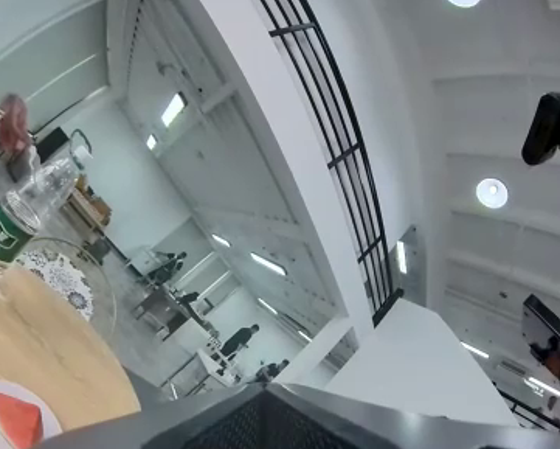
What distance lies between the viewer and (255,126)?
252.0 centimetres

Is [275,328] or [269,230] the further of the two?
[275,328]

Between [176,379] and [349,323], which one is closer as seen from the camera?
[176,379]

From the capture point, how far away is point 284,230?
3343mm

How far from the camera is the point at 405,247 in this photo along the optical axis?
4.799 metres

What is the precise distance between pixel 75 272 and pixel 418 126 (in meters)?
4.354

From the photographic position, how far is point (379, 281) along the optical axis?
396.6 centimetres

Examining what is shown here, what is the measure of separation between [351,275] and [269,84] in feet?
7.821

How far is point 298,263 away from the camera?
150.00 inches

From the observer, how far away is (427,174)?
3.765 meters

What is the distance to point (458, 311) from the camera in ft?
16.000

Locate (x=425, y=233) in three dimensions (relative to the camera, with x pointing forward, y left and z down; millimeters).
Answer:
(4290, -2875, 100)

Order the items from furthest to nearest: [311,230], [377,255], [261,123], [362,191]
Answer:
[377,255] > [362,191] > [311,230] > [261,123]

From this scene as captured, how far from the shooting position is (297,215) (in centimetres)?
278.5

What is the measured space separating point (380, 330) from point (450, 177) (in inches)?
126.38

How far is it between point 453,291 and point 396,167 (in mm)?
3951

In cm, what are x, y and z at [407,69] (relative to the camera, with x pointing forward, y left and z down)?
(307.7, -187.0, -235.4)

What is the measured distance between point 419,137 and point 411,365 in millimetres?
3613

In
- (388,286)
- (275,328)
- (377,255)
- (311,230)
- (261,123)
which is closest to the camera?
(261,123)

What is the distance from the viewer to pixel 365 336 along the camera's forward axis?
3607mm

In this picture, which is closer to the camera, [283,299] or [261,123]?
[261,123]

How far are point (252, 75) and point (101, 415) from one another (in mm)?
2232

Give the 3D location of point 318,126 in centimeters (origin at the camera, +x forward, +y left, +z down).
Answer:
(253.9, -42.4, -107.3)
